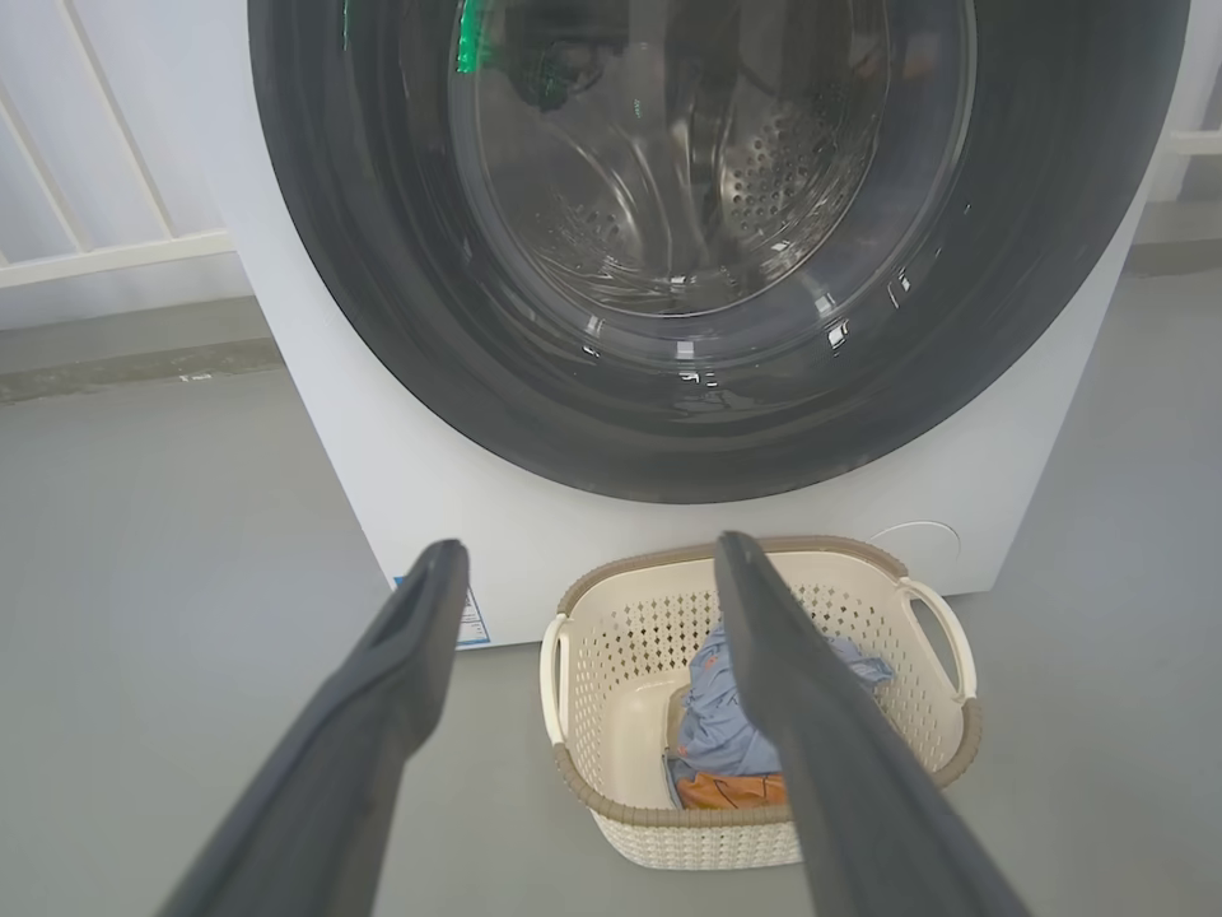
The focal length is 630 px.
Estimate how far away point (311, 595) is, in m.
0.735
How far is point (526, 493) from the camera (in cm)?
50.5
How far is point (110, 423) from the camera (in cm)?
115.3
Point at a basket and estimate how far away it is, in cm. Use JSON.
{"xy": [634, 622], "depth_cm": 56.3}
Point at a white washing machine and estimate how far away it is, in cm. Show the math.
Position in the image: (685, 246)
Edge pixels: (270, 322), (1100, 322)
Span in the image = 1100 - 270 = 830 px
Real span ≈ 57.1 cm
Distance = focal length · real span / span in the image = 630 · 57.1 / 830 = 43.3 cm
